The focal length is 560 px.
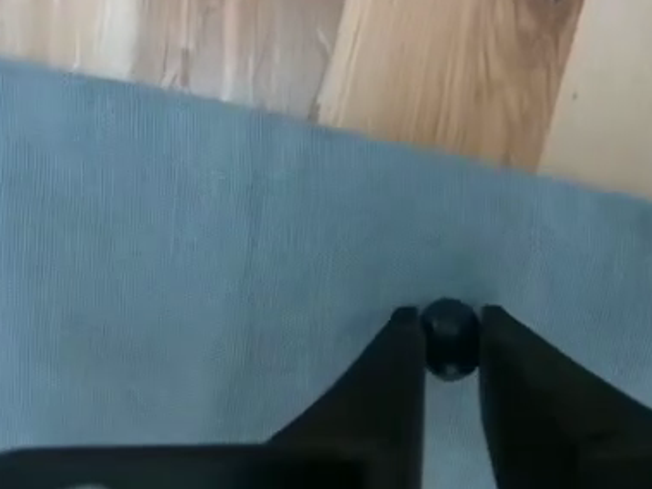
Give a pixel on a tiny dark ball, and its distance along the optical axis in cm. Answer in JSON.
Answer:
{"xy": [446, 334], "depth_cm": 10.4}

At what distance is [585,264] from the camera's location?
10.7 centimetres

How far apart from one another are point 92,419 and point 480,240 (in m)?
0.09

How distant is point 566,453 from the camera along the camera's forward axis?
0.191ft

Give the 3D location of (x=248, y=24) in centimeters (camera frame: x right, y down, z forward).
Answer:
(-1.4, -4.1, 10.7)

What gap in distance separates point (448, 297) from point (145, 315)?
0.06 metres

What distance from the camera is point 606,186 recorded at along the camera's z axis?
0.344 feet

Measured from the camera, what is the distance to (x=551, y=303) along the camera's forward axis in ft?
0.36

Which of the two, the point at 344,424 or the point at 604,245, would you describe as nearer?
the point at 344,424

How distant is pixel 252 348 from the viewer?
11.6cm

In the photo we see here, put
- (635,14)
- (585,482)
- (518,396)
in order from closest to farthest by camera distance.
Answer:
(585,482) < (518,396) < (635,14)

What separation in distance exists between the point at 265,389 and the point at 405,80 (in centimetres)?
6.8

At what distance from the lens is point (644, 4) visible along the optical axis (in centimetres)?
9.9

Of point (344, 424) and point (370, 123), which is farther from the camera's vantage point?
point (370, 123)

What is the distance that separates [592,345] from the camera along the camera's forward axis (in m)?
0.11

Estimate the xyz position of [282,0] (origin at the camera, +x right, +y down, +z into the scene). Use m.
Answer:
(-0.008, -0.046, 0.106)

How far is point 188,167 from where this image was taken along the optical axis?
0.11 m

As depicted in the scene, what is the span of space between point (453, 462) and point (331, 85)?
81mm
